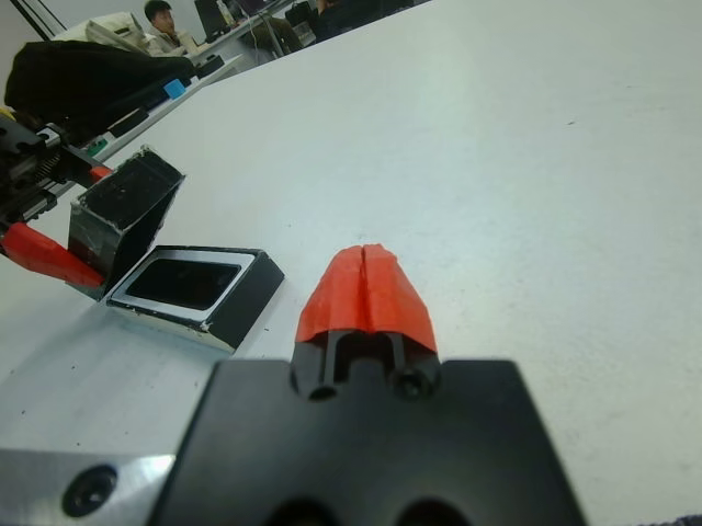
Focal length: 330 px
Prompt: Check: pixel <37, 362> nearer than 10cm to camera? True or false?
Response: false

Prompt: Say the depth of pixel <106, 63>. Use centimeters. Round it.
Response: From the viewpoint of this photo, pixel <106, 63> is 94cm away.

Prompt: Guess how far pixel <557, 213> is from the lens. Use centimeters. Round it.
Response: Pixel <557, 213> has a depth from the camera of 13cm.

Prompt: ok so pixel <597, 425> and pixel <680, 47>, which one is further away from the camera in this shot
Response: For pixel <597, 425> versus pixel <680, 47>, the deeper object is pixel <680, 47>.

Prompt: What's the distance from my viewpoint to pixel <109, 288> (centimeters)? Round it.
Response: The distance between the lens and pixel <109, 288> is 21cm.

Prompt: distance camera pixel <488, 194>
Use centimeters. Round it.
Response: The range from the camera to pixel <488, 194> is 16cm.

